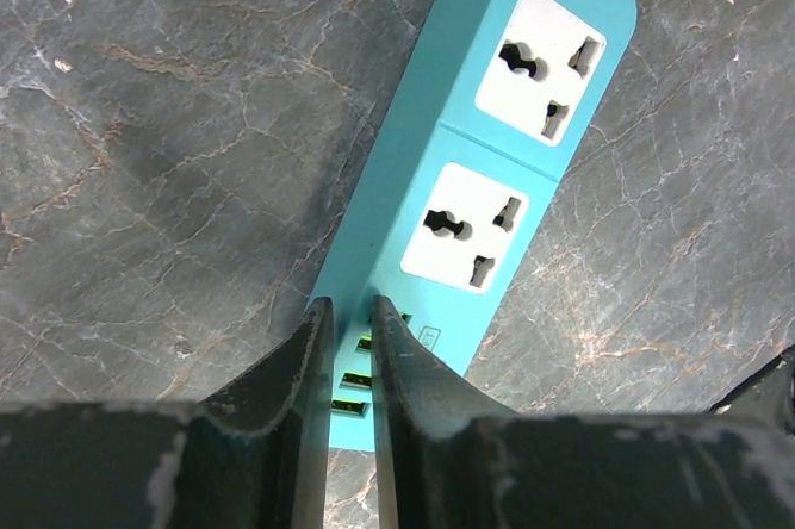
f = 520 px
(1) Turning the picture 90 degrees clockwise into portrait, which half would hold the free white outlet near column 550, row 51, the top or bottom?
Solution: Bottom.
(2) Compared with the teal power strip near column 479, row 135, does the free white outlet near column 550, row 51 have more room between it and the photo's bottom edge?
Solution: Yes.
